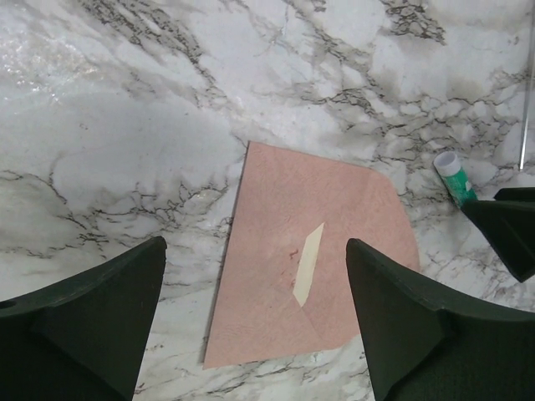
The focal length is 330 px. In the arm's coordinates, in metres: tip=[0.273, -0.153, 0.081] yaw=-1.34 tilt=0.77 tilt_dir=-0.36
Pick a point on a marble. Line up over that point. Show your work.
Marble: at (135, 102)
Where the gripper would land: (207, 210)
Offset right in the picture ≈ -0.038 m
Offset up in the picture ≈ 0.065 m
Picture right, in the arm's axes = (cos(yaw), sin(yaw)) = (cos(-1.34), sin(-1.34)) = (0.229, -0.973)
Picture up, in the arm's axes = (-sin(yaw), cos(yaw)) = (0.973, 0.229)
Move = offset right × picture right + offset up × picture up = -0.038 × (0.229, -0.973) + 0.065 × (0.973, 0.229) = (0.055, 0.052) m
New position = tip + move = (0.273, -0.153) + (0.055, 0.052) = (0.328, -0.101) m
Length of the move = √(0.055² + 0.052²) = 0.076 m
Lined up before moving (within 0.02 m)? 0.076 ≥ 0.02, so no
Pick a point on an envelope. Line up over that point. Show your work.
Envelope: at (285, 301)
Where the gripper would land: (207, 210)
Offset right in the picture ≈ 0.058 m
Offset up in the picture ≈ -0.082 m
Picture right, in the arm's axes = (cos(yaw), sin(yaw)) = (cos(-1.34), sin(-1.34)) = (0.229, -0.973)
Picture up, in the arm's axes = (-sin(yaw), cos(yaw)) = (0.973, 0.229)
Move = offset right × picture right + offset up × picture up = 0.058 × (0.229, -0.973) + (-0.082) × (0.973, 0.229) = (-0.067, -0.075) m
New position = tip + move = (0.273, -0.153) + (-0.067, -0.075) = (0.206, -0.228) m
Length of the move = √((-0.067)² + (-0.075)²) = 0.101 m
Lined up before moving (within 0.02 m)? 0.101 ≥ 0.02, so no
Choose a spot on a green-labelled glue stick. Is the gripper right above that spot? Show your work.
Green-labelled glue stick: at (446, 163)
Where the gripper would land: (207, 210)
Offset right in the picture ≈ 0.219 m
Offset up in the picture ≈ 0.016 m
Picture right, in the arm's axes = (cos(yaw), sin(yaw)) = (cos(-1.34), sin(-1.34)) = (0.229, -0.973)
Picture up, in the arm's axes = (-sin(yaw), cos(yaw)) = (0.973, 0.229)
Move = offset right × picture right + offset up × picture up = 0.219 × (0.229, -0.973) + 0.016 × (0.973, 0.229) = (0.066, -0.209) m
New position = tip + move = (0.273, -0.153) + (0.066, -0.209) = (0.339, -0.362) m
Length of the move = √(0.066² + (-0.209)²) = 0.219 m
Lined up (within 0.02 m)? 0.219 ≥ 0.02, so no
